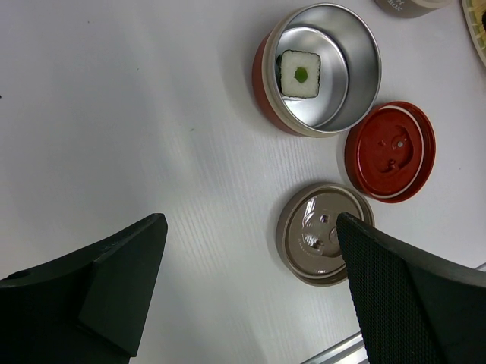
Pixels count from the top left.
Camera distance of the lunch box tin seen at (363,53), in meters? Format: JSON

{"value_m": 0.280}

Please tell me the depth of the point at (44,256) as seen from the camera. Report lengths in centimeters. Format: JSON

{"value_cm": 25.0}

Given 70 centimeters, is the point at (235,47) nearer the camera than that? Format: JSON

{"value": true}

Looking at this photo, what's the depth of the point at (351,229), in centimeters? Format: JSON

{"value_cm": 12.9}

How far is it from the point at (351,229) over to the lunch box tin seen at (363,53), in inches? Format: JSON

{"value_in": 8.6}

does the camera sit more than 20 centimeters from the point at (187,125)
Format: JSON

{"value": true}

